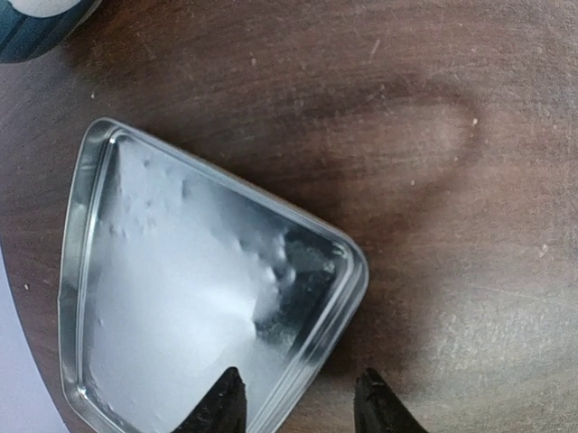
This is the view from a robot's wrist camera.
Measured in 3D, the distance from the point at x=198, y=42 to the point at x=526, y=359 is 17.5cm.
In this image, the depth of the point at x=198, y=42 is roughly 9.9cm.
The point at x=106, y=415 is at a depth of 14.9cm.
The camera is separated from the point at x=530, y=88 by 7.3cm.
